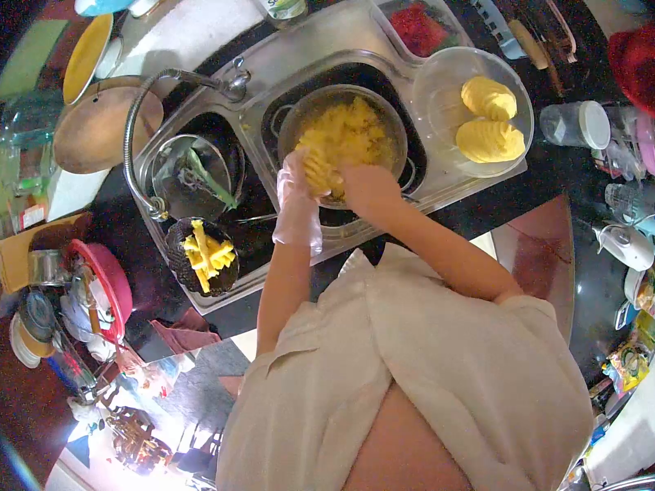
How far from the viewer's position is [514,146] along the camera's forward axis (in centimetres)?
26.7

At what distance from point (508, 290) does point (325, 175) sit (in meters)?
0.349

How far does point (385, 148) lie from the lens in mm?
529

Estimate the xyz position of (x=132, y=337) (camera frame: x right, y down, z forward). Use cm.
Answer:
(-78.1, 35.2, 72.6)

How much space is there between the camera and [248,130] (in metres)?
0.459

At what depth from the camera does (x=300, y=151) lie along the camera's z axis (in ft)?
1.333

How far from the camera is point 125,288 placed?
2.163 feet

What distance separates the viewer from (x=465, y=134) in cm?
34.8

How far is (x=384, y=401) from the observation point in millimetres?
184

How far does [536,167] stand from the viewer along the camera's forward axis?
0.378m

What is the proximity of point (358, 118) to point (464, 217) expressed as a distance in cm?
30.8

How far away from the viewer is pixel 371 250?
487mm

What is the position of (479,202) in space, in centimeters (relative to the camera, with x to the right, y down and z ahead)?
(30.1, -8.9, 43.2)

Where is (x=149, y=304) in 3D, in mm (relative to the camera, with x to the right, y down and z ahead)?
(-577, 183, 650)

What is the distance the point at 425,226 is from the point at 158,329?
0.855m
